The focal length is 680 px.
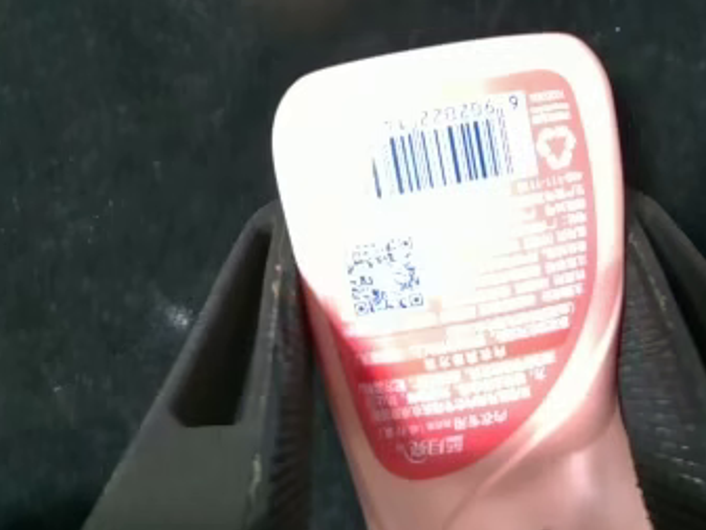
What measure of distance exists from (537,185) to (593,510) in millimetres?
52

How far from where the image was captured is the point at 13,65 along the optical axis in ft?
0.415

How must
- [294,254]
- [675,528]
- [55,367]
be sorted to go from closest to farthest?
[675,528] < [294,254] < [55,367]

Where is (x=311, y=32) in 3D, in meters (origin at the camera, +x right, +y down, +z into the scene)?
(-0.008, -0.043, 0.124)

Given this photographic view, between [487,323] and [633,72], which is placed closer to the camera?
[487,323]

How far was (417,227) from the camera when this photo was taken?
0.313ft

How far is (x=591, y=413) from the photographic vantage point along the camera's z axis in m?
0.100

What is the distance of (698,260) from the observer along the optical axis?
9.1cm

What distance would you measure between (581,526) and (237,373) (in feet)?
0.193

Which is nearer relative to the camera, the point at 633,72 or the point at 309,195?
the point at 309,195

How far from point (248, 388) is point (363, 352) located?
0.020m

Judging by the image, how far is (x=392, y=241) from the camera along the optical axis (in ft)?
0.315

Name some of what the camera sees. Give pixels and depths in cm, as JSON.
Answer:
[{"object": "pink squeeze bottle", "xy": [461, 311], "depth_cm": 9.6}]

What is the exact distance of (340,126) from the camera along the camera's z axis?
0.096 m

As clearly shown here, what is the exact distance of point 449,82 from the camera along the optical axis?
0.308ft

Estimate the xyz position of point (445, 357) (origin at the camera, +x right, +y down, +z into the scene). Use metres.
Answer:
(0.013, 0.013, 0.097)

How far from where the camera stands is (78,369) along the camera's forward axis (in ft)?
0.431

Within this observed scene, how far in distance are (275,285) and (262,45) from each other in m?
0.052
